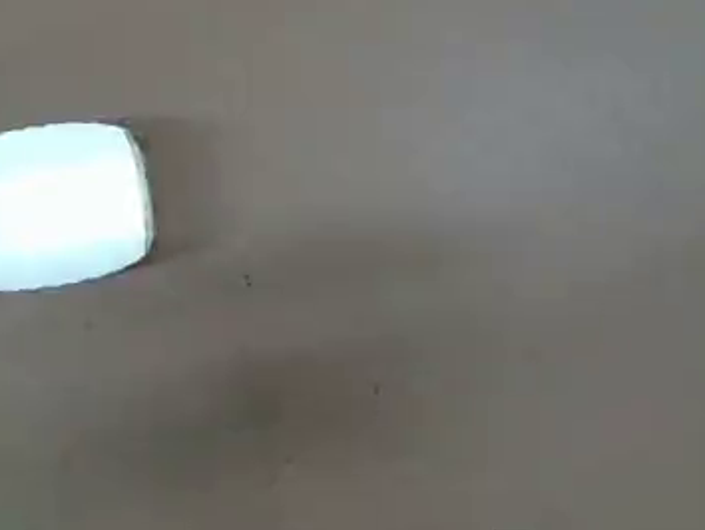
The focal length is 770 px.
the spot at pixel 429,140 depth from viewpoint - 44 centimetres
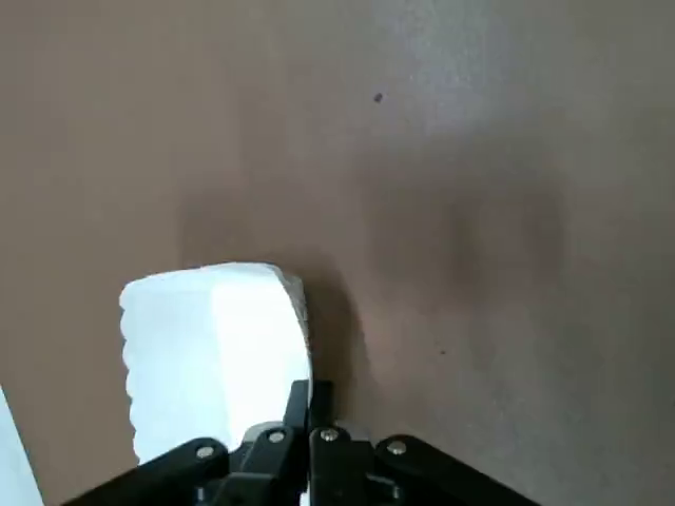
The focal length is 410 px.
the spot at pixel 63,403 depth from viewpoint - 26 centimetres
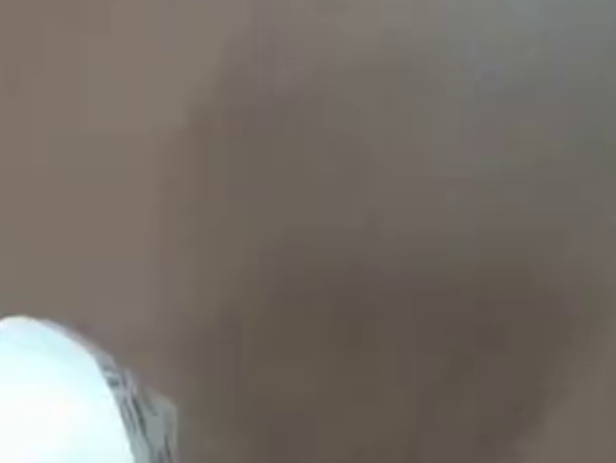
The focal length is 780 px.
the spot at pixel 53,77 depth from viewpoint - 28 centimetres
